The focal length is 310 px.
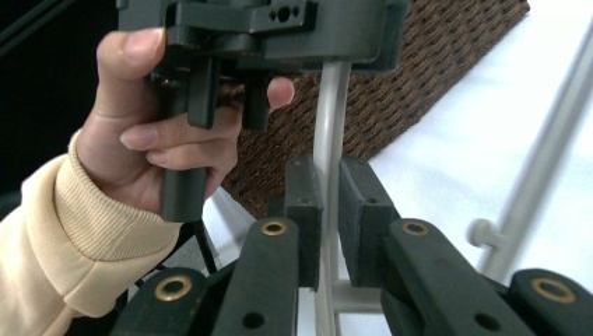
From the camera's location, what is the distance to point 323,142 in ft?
0.324

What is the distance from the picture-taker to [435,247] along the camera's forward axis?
6.4 cm

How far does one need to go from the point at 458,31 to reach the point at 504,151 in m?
0.133

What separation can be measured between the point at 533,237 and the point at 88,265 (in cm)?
28.9

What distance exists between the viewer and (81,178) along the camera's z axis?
18.1 cm

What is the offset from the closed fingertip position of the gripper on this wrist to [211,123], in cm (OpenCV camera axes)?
(-4.7, -2.7, 2.6)

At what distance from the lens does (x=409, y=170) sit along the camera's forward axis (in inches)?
11.00

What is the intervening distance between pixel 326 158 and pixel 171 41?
0.257 ft

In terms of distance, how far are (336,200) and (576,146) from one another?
0.728ft

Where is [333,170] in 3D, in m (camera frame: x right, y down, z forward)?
(0.012, 0.001, 0.100)

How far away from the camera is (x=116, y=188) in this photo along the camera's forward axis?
0.623 ft

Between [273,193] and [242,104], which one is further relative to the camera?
[273,193]

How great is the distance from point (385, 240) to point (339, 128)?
41 millimetres

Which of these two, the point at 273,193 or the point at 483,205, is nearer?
the point at 483,205

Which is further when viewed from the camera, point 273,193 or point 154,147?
point 273,193

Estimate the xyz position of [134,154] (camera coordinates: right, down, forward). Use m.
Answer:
(-0.095, -0.008, 0.179)

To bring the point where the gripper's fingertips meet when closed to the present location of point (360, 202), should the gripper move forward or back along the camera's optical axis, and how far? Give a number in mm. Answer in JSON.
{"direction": "back", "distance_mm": 36}

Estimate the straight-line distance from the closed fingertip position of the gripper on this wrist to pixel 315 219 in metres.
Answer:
0.037

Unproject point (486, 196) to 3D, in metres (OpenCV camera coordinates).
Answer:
(0.142, 0.022, 0.226)

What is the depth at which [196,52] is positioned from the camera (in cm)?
13.2

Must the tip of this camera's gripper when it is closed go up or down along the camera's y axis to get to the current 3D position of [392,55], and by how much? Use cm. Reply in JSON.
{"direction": "up", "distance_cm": 4.5}

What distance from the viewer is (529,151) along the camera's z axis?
0.230 metres

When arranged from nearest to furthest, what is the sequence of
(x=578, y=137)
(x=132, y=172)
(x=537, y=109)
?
(x=132, y=172) → (x=578, y=137) → (x=537, y=109)

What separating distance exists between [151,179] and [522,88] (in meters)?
0.316

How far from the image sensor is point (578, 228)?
7.22 inches

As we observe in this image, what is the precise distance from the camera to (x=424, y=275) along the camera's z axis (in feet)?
0.181

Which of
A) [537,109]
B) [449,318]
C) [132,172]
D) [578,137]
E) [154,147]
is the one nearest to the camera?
[449,318]
